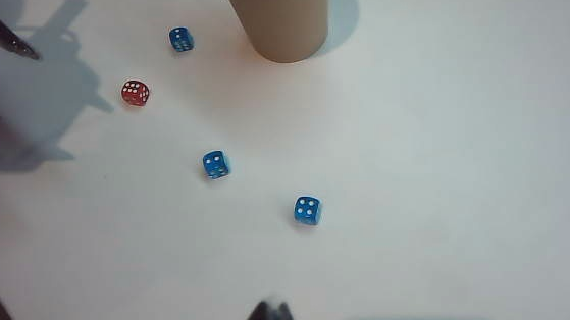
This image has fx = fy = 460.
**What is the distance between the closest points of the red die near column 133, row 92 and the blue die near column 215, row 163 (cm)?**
6 centimetres

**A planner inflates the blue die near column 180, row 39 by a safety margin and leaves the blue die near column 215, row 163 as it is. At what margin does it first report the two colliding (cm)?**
9 centimetres

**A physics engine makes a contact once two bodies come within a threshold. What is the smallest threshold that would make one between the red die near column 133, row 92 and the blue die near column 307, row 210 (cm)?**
12 centimetres

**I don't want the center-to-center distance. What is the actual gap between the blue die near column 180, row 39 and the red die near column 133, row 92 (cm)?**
3 centimetres

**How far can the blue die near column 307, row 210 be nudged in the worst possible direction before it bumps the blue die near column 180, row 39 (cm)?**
14 centimetres

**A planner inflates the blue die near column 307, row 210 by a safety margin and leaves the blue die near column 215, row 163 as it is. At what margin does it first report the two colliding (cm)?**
4 centimetres

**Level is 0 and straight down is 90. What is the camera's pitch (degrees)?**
63 deg

